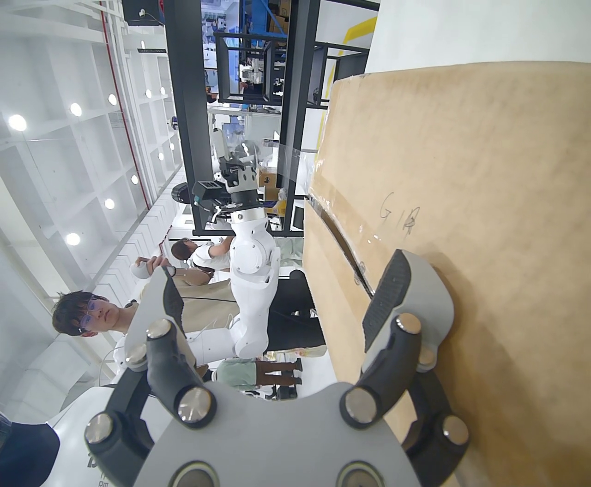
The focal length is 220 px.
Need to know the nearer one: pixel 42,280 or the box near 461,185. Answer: the box near 461,185
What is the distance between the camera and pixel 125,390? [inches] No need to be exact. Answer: 3 inches
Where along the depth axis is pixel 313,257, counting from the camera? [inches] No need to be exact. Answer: 10 inches
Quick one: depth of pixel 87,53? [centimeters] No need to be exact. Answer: 400 centimeters
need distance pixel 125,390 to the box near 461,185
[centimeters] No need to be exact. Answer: 14 centimeters
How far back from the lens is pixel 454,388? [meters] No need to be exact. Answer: 0.08 meters
